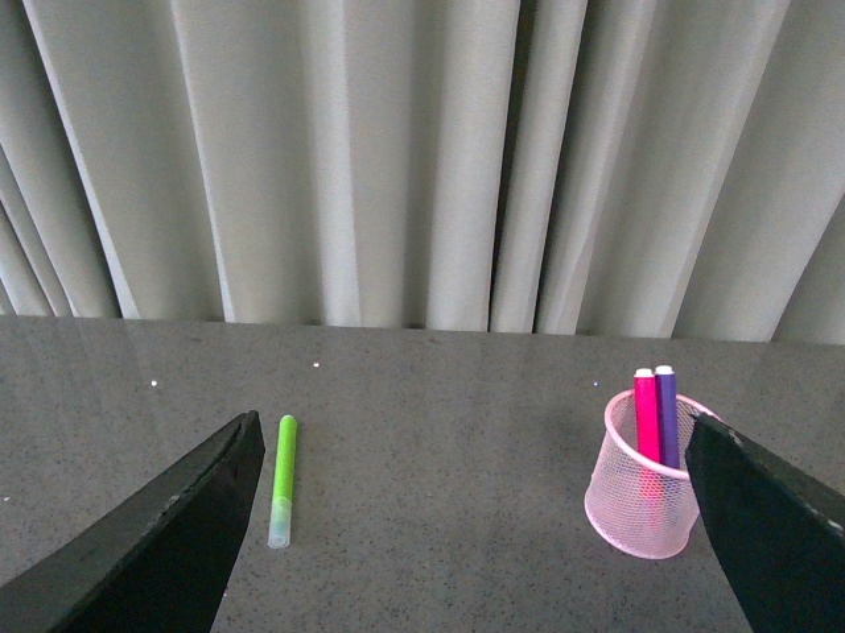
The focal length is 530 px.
- So is the cup near (646,499) left of the fingers, or right of them?
- Right
- Robot self-check: advance 90 millimetres in gripper direction; still short of the cup near (646,499)?
- Yes
- In the wrist-mounted camera's frame, is an up or a down shift needed to point at the cup near (646,499)?
- Down
